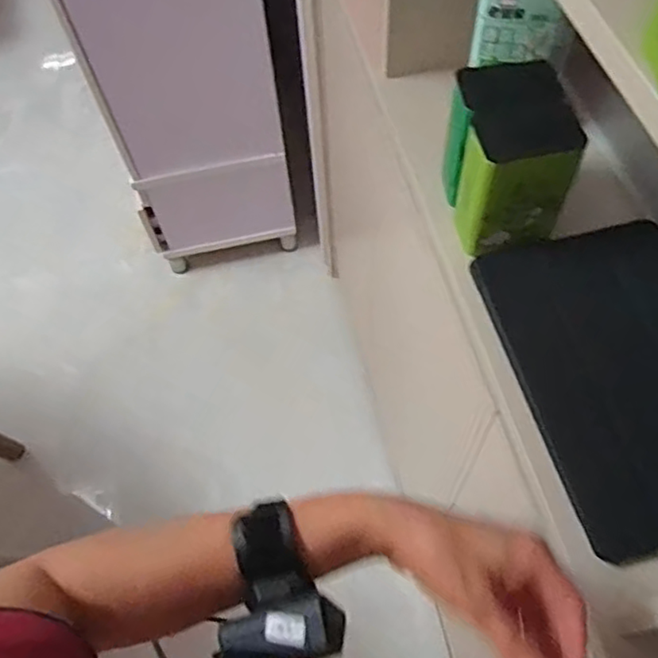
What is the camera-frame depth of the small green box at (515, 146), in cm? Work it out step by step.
Edges: (512, 62), (512, 244)
Real size across the line of sight: about 17.6 cm
Size in the image = 244 - 62 = 182 px
Focal length: about 640 px
Distance = focal length * real size / size in the image = 640 * 17.6 / 182 = 61.9 cm
